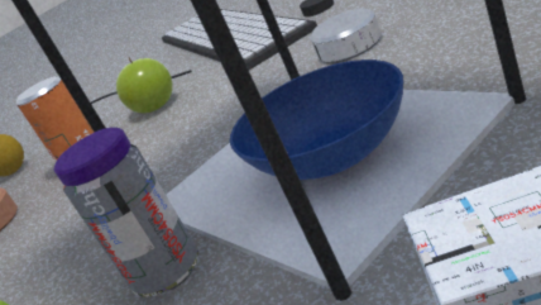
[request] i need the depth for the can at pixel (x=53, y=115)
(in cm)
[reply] 74.2 cm
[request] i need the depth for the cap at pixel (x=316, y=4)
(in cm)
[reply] 93.0 cm
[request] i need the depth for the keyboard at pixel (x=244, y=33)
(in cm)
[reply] 96.9 cm
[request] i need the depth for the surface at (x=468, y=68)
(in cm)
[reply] 58.6 cm
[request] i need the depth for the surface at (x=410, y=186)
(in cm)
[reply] 45.2 cm
